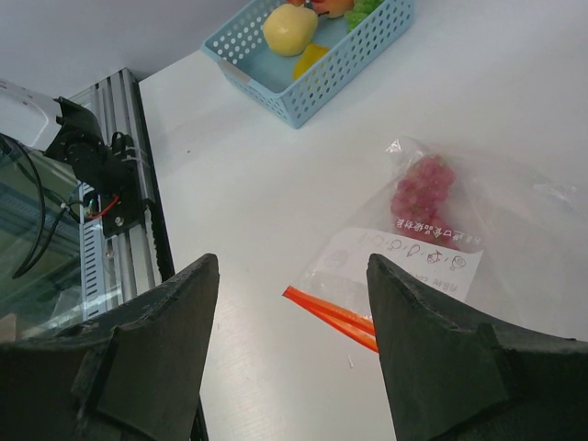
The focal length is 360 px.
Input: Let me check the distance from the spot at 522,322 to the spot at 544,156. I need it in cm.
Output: 20.3 cm
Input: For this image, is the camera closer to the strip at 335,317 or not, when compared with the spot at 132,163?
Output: Yes
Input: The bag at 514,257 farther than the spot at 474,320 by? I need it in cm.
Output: 30.4 cm
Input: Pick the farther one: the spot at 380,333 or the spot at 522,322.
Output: The spot at 522,322
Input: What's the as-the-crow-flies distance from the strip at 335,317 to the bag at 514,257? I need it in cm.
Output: 22.0 cm
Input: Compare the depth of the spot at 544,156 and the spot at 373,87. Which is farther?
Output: The spot at 373,87
